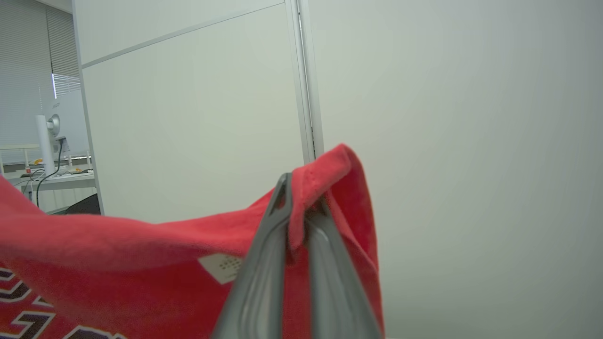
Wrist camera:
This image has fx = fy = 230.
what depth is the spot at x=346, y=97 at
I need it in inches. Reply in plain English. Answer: Seen from the camera, the spot at x=346, y=97 lies at a depth of 27.6 inches.
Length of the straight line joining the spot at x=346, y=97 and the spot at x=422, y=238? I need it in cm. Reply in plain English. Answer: The Euclidean distance from the spot at x=346, y=97 to the spot at x=422, y=238 measures 48.1 centimetres.
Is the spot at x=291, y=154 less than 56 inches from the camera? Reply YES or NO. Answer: YES.
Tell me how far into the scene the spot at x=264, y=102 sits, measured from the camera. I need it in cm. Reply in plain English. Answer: The spot at x=264, y=102 appears at a camera distance of 76.6 centimetres.
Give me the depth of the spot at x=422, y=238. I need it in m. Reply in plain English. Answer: The estimated depth of the spot at x=422, y=238 from the camera is 0.683 metres.
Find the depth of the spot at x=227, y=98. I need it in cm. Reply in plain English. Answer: In this image, the depth of the spot at x=227, y=98 is roughly 80.2 centimetres.
